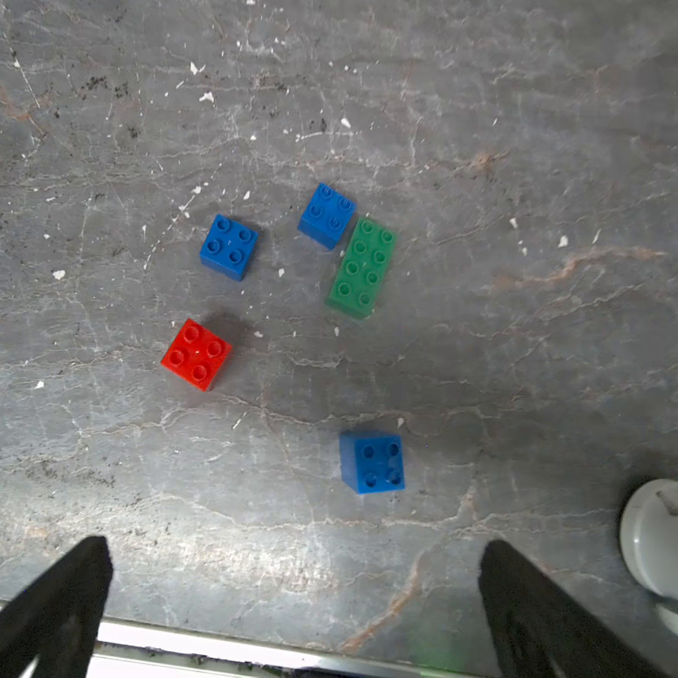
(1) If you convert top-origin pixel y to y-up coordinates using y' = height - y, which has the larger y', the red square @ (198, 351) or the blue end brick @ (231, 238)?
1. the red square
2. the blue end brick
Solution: 2
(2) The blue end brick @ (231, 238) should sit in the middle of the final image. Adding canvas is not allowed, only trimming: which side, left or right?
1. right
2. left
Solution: 1
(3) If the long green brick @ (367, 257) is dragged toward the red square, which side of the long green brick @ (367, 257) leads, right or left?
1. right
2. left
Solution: 2
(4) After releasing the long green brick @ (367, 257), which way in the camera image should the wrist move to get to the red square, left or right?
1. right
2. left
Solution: 2
